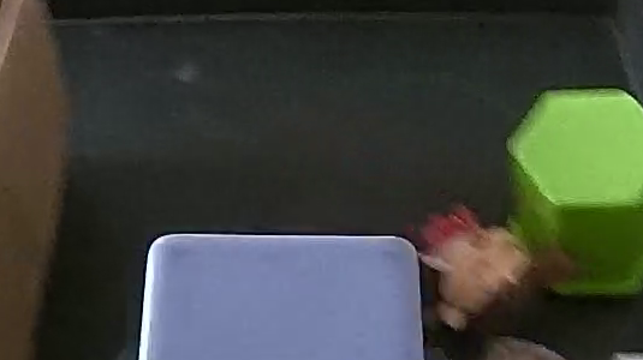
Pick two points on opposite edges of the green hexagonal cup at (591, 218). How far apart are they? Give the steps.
Physical span ≈ 6.5 cm
Edges: (591, 90), (591, 295)
Span in the image = 295 − 90 = 205 px
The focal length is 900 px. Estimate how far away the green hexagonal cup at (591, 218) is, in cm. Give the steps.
Depth = focal length × physical span / span in the image = 900 × 6.5 / 205 = 28.5 cm
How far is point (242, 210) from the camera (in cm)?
30.9
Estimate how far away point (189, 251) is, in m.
0.13
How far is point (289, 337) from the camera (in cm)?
12.0
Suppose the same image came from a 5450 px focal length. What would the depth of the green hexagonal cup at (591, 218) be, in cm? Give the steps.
Depth = focal length × physical span / span in the image = 5450 × 6.5 / 205 = 172.8 cm
